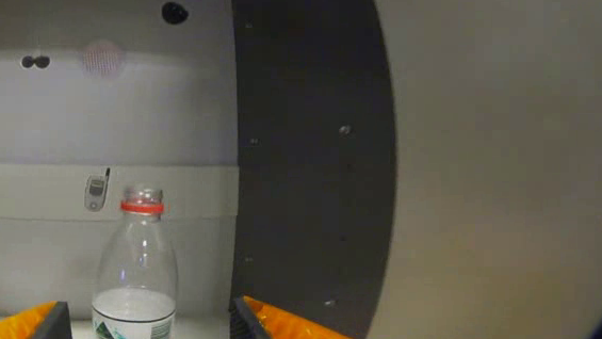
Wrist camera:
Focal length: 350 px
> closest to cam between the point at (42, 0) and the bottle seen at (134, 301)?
bottle seen at (134, 301)
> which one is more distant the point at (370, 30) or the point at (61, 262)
point at (61, 262)
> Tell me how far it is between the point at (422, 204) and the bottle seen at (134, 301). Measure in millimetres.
194
